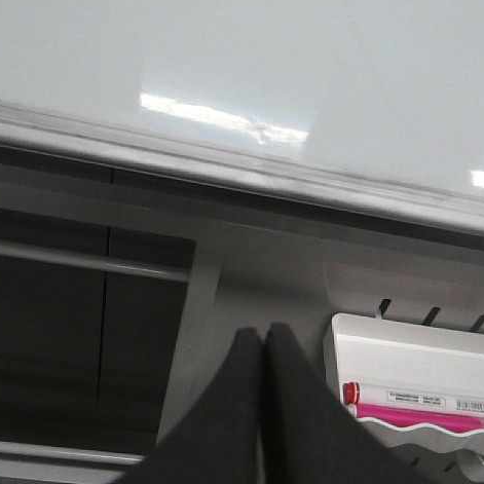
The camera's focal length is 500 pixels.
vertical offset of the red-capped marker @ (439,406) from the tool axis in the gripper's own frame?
Move the gripper 17.9 cm down.
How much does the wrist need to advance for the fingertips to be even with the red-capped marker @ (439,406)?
19.7 cm in the pointing direction.
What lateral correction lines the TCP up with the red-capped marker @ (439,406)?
12.5 cm to the right, approximately.
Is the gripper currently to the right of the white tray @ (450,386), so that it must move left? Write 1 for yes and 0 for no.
0
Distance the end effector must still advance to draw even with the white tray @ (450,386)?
Something like 21.7 cm.
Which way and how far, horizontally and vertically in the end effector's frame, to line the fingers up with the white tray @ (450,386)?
You'd move 14.0 cm to the right and 17.8 cm down.
